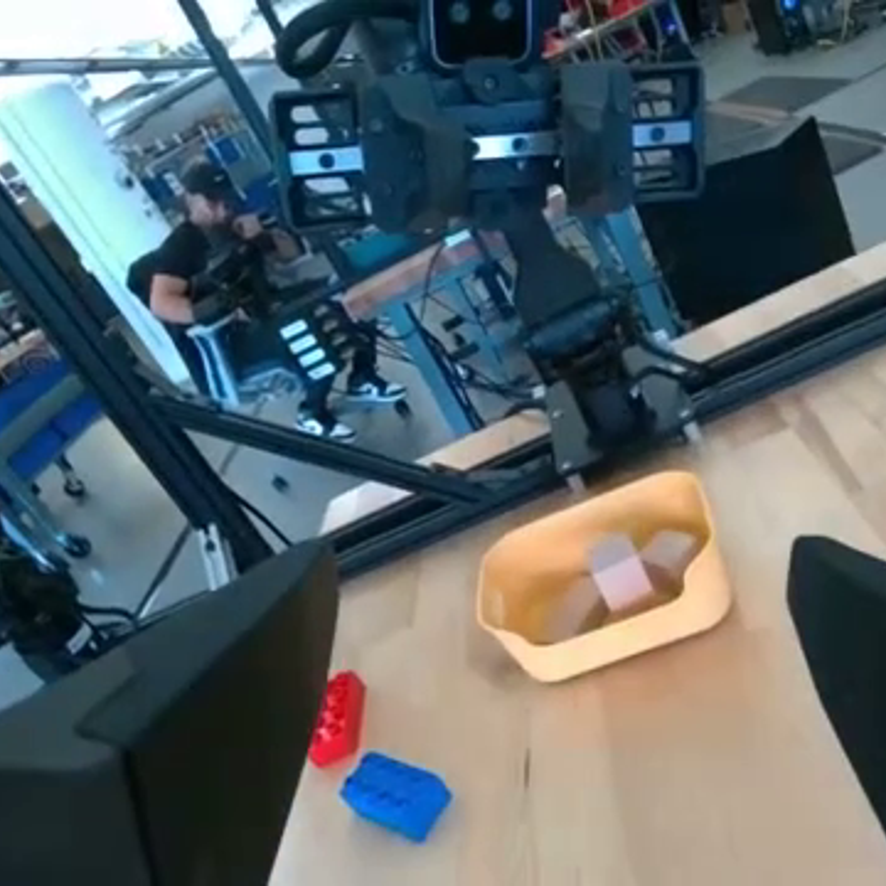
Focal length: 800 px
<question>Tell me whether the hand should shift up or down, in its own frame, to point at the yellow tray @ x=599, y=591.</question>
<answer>down</answer>
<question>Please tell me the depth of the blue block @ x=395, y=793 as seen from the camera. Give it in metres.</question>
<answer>0.457</answer>
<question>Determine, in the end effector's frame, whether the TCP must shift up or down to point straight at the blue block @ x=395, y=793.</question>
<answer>down</answer>
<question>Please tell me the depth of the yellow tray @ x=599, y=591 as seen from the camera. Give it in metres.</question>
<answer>0.519</answer>
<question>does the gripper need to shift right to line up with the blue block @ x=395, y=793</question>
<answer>Nope.</answer>
